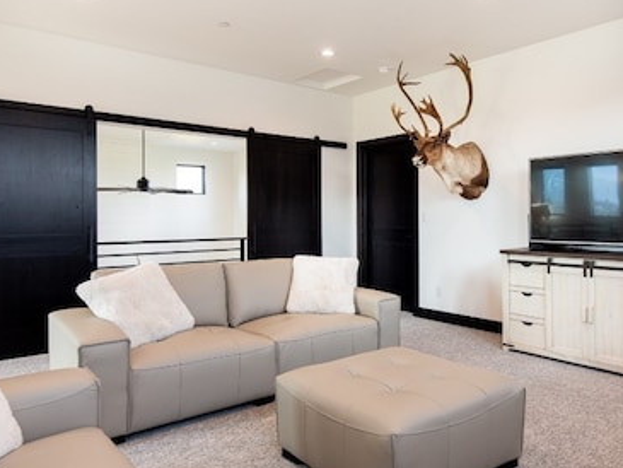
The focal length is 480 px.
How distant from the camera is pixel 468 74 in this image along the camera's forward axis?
4.12m

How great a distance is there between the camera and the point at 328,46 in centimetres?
441

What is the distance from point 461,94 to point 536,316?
238cm

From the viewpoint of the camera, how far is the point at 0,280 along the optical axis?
4.20 meters

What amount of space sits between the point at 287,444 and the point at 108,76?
379cm

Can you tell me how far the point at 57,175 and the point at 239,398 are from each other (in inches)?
106

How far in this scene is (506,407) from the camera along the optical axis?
6.70 ft

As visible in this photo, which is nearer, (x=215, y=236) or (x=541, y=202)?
(x=541, y=202)

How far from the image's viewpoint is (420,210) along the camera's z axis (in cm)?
542

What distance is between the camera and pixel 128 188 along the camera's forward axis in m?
5.91

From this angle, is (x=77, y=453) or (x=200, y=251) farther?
(x=200, y=251)

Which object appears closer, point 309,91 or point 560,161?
point 560,161

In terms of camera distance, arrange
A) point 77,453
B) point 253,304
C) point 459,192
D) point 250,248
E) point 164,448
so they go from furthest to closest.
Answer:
point 250,248, point 459,192, point 253,304, point 164,448, point 77,453

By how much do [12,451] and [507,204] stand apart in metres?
4.12

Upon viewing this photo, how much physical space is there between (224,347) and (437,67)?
11.8 feet

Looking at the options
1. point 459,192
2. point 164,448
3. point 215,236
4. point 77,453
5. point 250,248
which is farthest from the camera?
point 215,236

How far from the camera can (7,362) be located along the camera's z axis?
4135mm

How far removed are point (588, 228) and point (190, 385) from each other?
3.07m

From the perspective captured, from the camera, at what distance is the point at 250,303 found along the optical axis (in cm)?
356

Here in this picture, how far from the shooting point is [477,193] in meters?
4.63

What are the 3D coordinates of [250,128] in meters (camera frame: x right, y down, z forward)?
(-0.66, -1.18, 5.45)

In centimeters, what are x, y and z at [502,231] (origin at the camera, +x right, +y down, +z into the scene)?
(186, -3, 453)

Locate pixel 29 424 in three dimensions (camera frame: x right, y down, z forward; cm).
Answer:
(-92, 63, 175)
